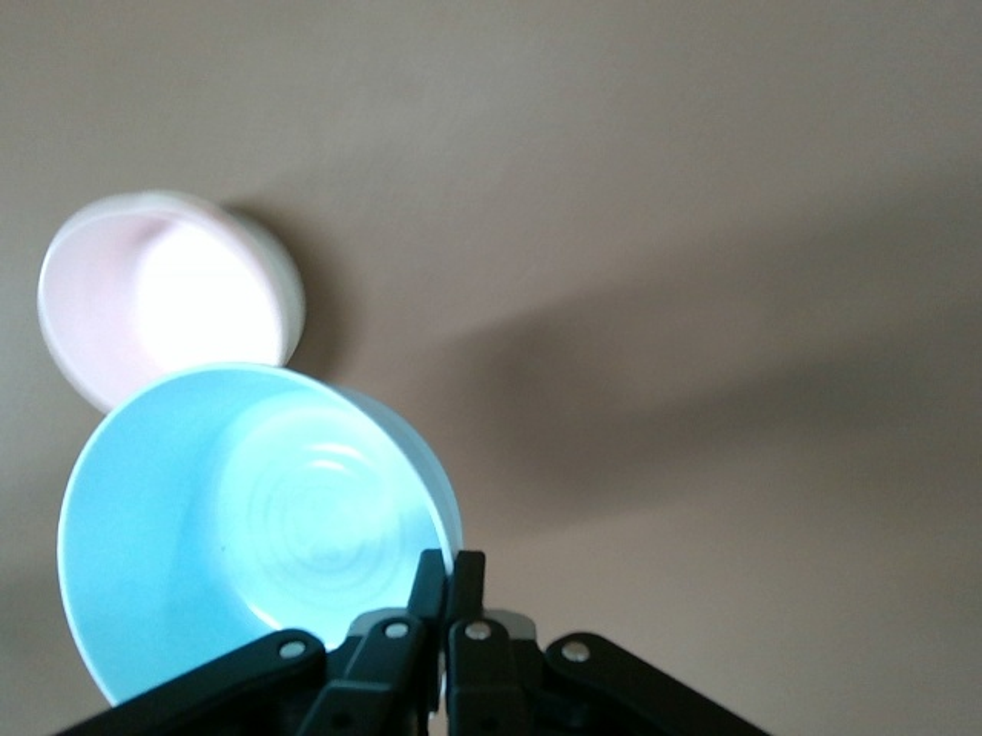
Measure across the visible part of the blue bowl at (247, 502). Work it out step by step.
Actual size ≈ 10.8 cm
Edge pixels: (59, 560), (437, 462)
Size in pixels = sqrt((437 - 59)^2 + (560 - 462)^2) = 390 px
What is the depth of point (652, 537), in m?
0.34
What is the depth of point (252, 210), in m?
0.32
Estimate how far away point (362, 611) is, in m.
0.20
